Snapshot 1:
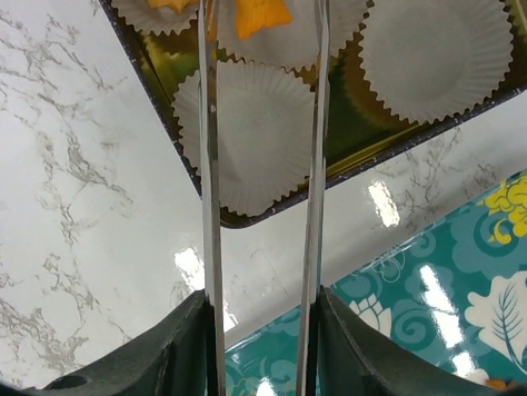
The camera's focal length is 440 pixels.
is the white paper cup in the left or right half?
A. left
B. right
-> B.
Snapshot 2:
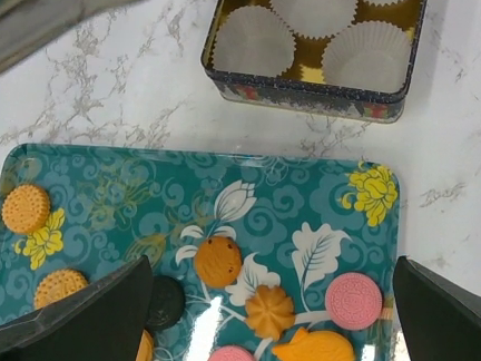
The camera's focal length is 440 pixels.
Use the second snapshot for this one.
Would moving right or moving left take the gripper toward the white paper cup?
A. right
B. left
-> A.
